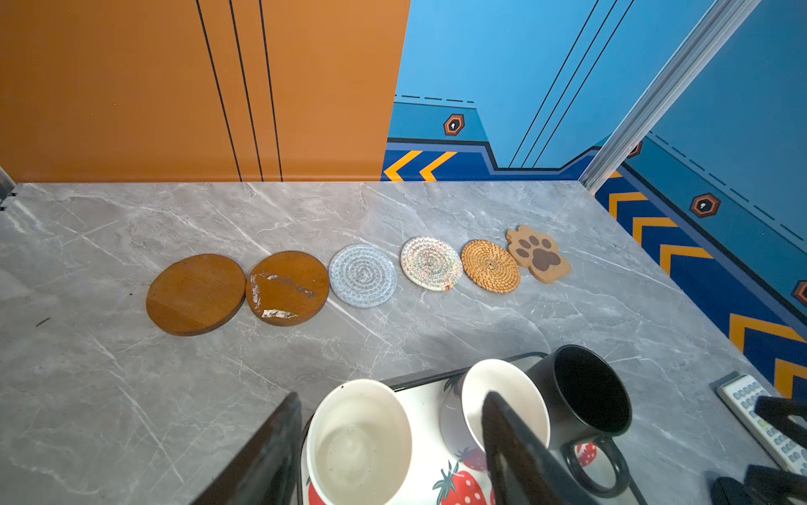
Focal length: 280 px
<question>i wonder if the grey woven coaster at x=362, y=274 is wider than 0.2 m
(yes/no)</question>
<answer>no</answer>
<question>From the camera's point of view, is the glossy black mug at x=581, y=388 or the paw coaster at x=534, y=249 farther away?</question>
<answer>the paw coaster</answer>
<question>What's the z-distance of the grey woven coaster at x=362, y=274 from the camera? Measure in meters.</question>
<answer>0.431 m</answer>
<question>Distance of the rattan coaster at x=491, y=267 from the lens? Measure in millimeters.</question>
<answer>493 mm</answer>
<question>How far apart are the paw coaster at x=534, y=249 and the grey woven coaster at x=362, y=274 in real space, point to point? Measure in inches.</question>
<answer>13.2 in</answer>
